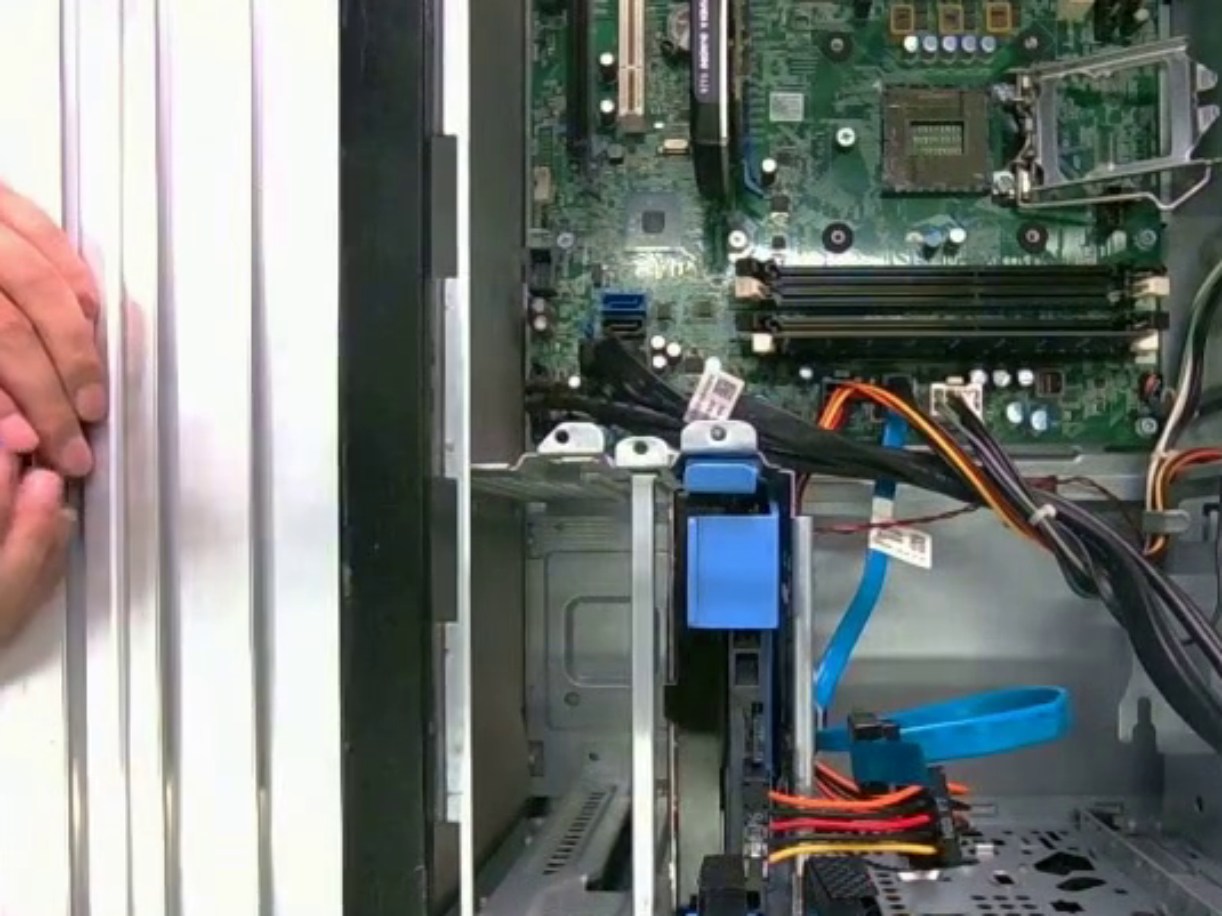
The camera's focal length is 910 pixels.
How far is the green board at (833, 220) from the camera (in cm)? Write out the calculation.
True span ≈ 24.3 cm
Edges: (533, 220), (1159, 220)
Span in pixels = 1159 − 533 = 626 px
Depth = focal length × true span / span in pixels = 910 × 24.3 / 626 = 35.3 cm
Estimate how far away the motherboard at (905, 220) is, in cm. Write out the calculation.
True span ≈ 24.3 cm
Edges: (533, 220), (1161, 220)
Span in pixels = 1161 − 533 = 628 px
Depth = focal length × true span / span in pixels = 910 × 24.3 / 628 = 35.2 cm
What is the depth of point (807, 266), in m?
0.343
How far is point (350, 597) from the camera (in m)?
0.195
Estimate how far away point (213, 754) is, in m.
0.375
